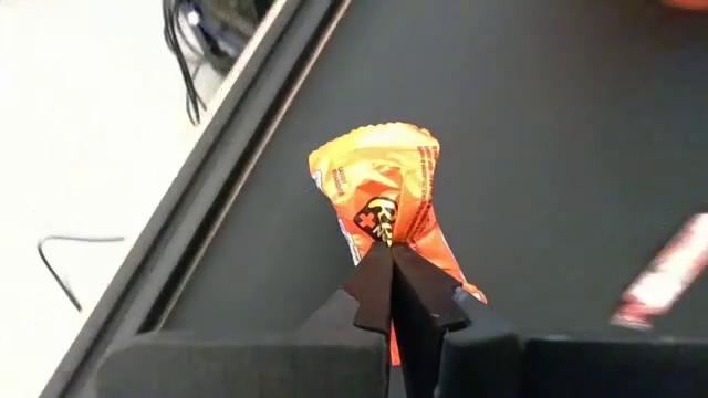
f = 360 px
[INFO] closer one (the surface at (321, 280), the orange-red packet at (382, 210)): orange-red packet at (382, 210)
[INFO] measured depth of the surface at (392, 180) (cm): 10.3
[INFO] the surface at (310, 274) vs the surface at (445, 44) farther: surface at (445, 44)
